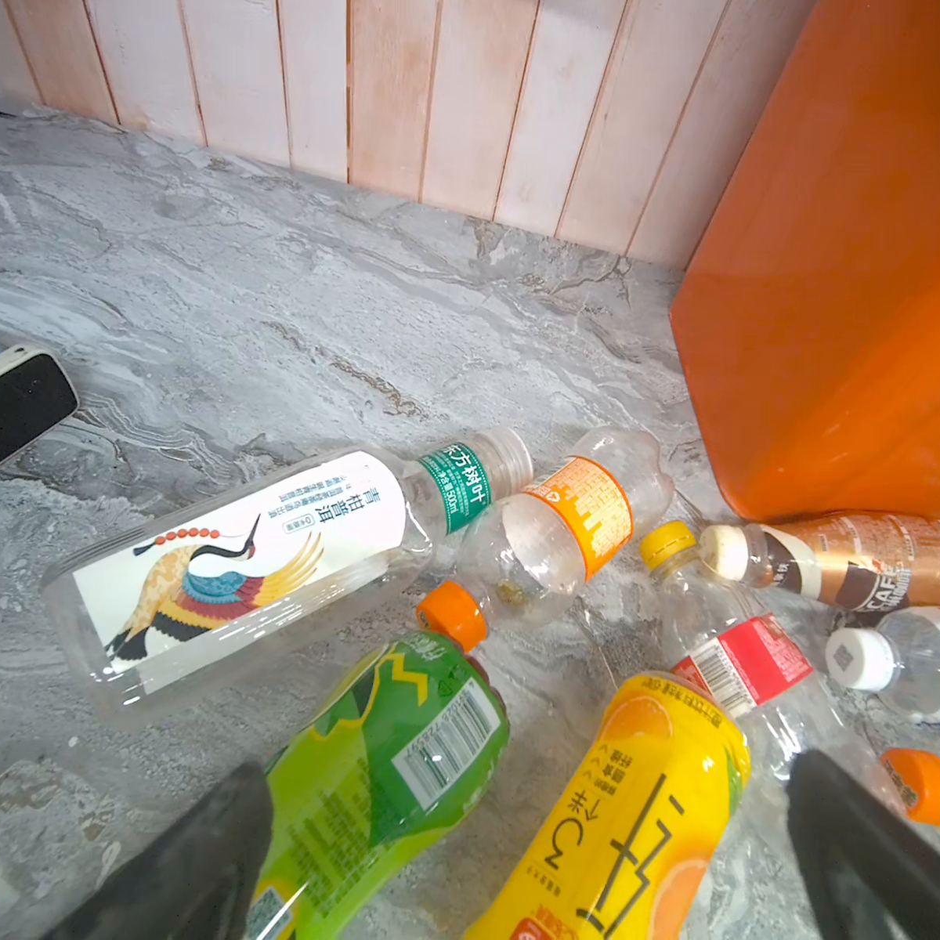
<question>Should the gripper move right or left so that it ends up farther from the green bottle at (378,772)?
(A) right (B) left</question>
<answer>A</answer>
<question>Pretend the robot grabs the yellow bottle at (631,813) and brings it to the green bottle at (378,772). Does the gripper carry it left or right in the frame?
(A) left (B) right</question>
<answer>A</answer>
